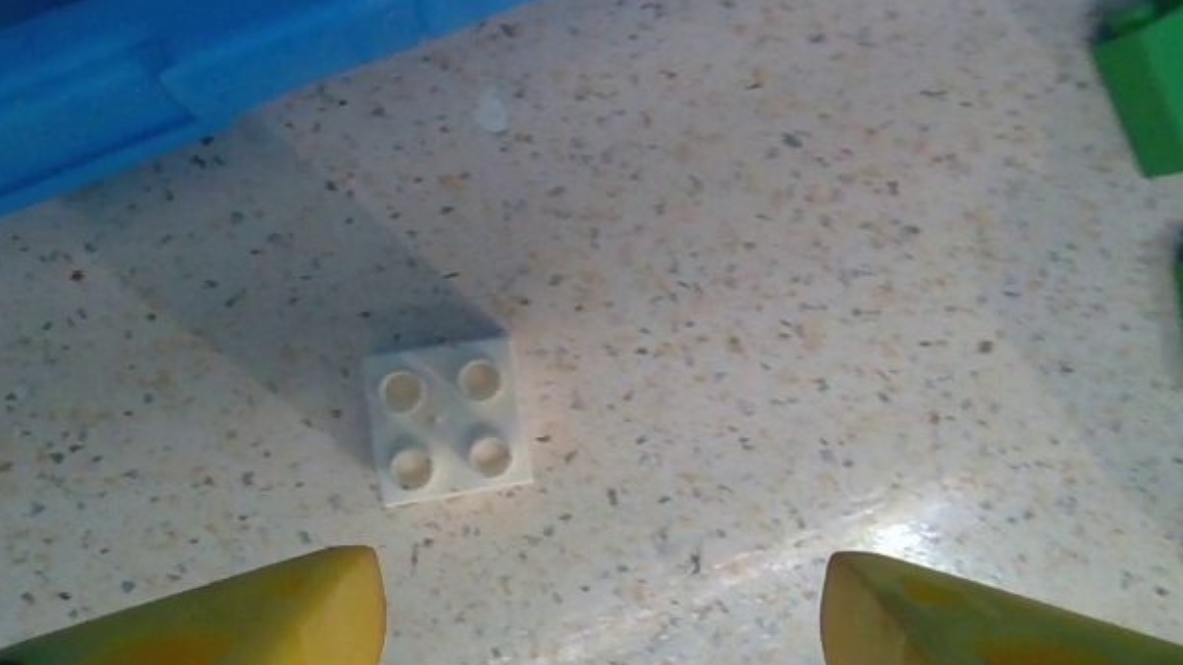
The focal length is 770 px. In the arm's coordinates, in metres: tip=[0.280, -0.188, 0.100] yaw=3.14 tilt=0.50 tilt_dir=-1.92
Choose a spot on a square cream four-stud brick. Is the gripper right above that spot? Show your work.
Square cream four-stud brick: at (448, 418)
Going straight down, the gripper lands at: (534, 454)
Error right in the picture ≈ -0.019 m
Error up in the picture ≈ 0.012 m
Picture right, in the arm's axes = (cos(yaw), sin(yaw)) = (cos(3.14), sin(3.14)) = (-1.000, 0.002)
Picture up, in the arm's axes = (-sin(yaw), cos(yaw)) = (-0.002, -1.000)
Move = error right × picture right + error up × picture up = -0.019 × (-1.000, 0.002) + 0.012 × (-0.002, -1.000) = (0.019, -0.012) m
New position = tip + move = (0.280, -0.188) + (0.019, -0.012) = (0.299, -0.200) m
Length of the move = √(0.019² + (-0.012)²) = 0.022 m
Lined up (within 0.02 m)? 0.022 ≥ 0.02, so no
